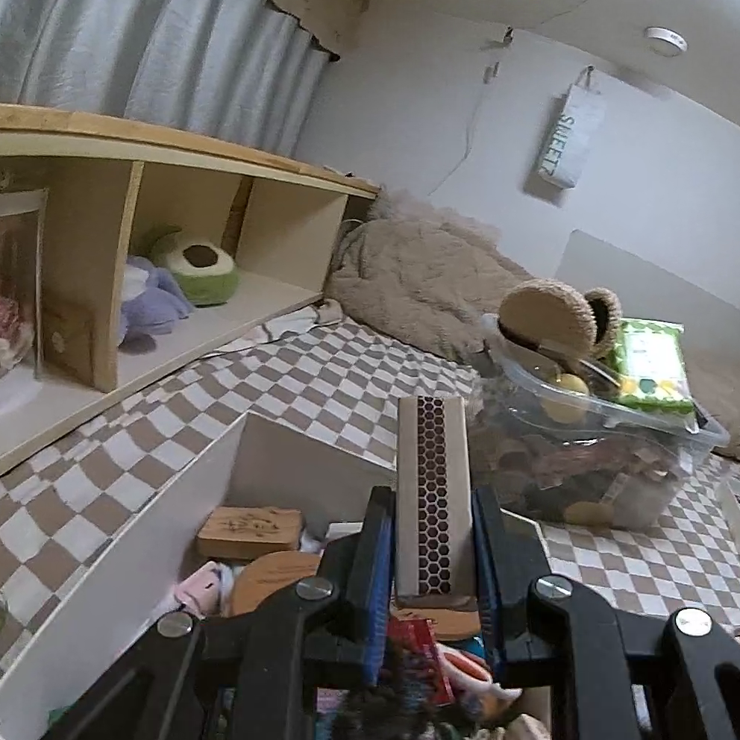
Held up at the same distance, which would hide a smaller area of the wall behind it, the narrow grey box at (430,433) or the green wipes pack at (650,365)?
the narrow grey box
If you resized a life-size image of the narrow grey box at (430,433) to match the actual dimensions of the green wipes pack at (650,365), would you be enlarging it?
yes
